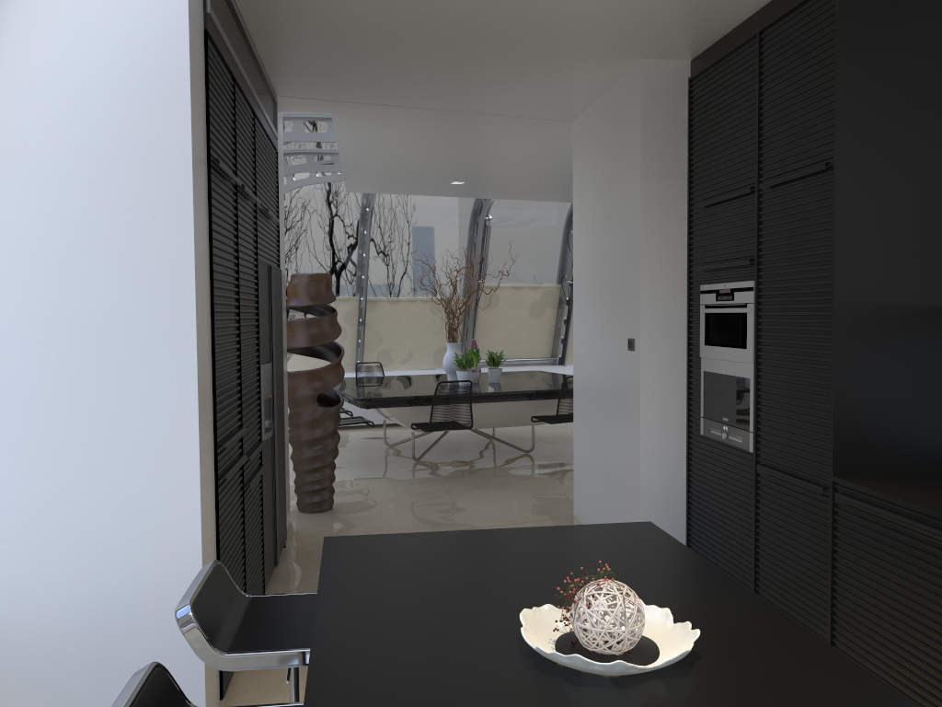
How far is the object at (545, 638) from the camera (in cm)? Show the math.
Edges: (521, 635), (698, 637)
True size ≈ 34.5 cm
Size in the image = √((698 − 521)² + (637 − 635)²) = 177 px
Focal length ≈ 820 px
Depth = focal length × true size / size in the image = 820 × 34.5 / 177 = 159.8 cm
